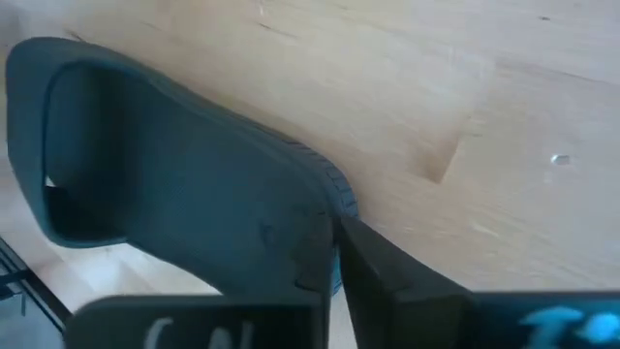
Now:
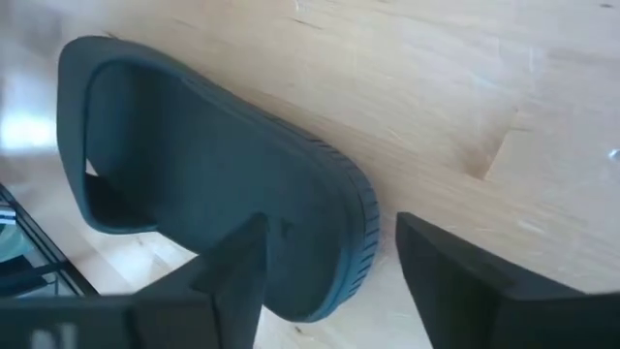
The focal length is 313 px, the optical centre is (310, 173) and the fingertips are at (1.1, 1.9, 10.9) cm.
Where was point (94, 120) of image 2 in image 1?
[55, 123]
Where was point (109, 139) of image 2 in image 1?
[72, 143]
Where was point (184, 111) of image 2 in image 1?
[150, 115]
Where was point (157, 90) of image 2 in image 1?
[121, 93]
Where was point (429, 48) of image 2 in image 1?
[388, 56]
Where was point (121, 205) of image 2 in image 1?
[85, 217]
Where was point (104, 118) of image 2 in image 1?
[65, 121]
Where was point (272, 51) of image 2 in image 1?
[239, 55]
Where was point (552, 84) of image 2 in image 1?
[500, 92]
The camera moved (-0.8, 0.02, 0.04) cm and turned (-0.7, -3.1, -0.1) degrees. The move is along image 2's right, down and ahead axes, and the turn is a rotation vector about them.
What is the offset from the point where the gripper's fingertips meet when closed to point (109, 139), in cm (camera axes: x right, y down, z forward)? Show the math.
In image 1: (72, 143)
Lens distortion: small, but the shift is too small to rely on once the turn is undone
Depth by eye ≈ 21.8 cm
Right of the camera = (x - centre x) * depth / focal length = (109 - 310) * 21.8 / 313 = -14.0 cm
Down from the camera = (y - centre y) * depth / focal length = (139 - 173) * 21.8 / 313 = -2.4 cm
From the fingertips = (right, down, depth) - fingertips = (-14.0, -2.4, 21.8) - (1.1, 1.9, 10.9) = (-15.1, -4.3, 10.9) cm
Would closing now pinch that exact spot? no
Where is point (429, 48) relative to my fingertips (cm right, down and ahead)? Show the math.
In image 1: (388, 56)
Lens distortion: small
With the camera's turn undone = (388, 56) rotated by (0.7, 3.1, 0.1) degrees = (407, 50)
Parallax in x = 407 - 429 = -22 px
Pixels from centre = 407 - 310 = 97 px
Depth = (focal length * move right - pixels from centre * move ahead) / parallax = (313 * (-0.8) - 97 * 0.04) / (-22) = (-250.4 - 3.88) / (-22) = -254.28 / (-22) = 11.6 cm
Right of the camera = (x - centre x) * depth / focal length = (429 - 310) * 11.6 / 313 = 4.4 cm
Down from the camera = (y - centre y) * depth / focal length = (48 - 173) * 11.6 / 313 = -4.6 cm
From the fingertips = (right, down, depth) - fingertips = (4.4, -4.6, 11.6) - (1.1, 1.9, 10.9) = (3.3, -6.5, 0.7) cm
Would closing now pinch that exact spot? no
